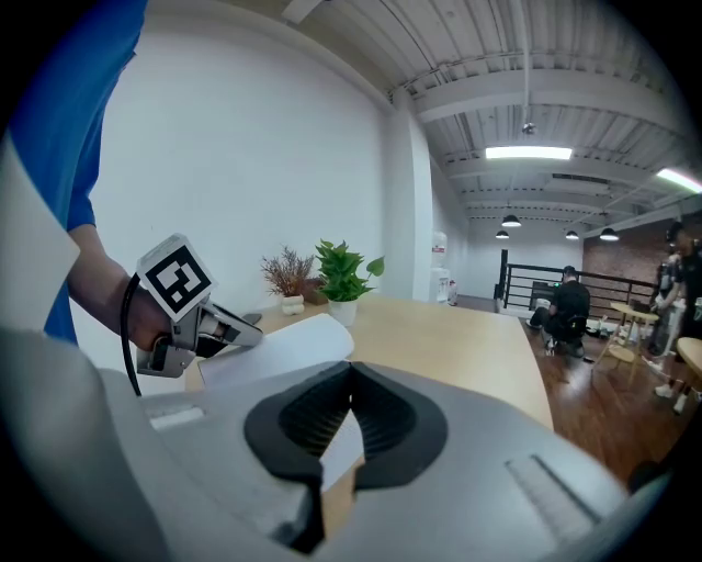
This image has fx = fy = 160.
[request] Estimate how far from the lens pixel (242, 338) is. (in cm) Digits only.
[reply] 20
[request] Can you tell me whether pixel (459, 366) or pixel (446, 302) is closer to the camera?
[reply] pixel (459, 366)
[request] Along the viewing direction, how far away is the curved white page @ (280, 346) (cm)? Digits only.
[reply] 25
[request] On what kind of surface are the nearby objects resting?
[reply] They are resting on a light wood-coloured table.
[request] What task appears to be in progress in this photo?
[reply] A person appears to be handling white paper with hand-held grippers.
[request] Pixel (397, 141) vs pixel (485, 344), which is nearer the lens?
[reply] pixel (485, 344)
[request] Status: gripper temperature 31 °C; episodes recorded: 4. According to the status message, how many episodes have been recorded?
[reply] The status message states that 4 episodes have been recorded.
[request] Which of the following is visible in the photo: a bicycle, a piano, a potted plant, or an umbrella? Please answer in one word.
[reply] Plant
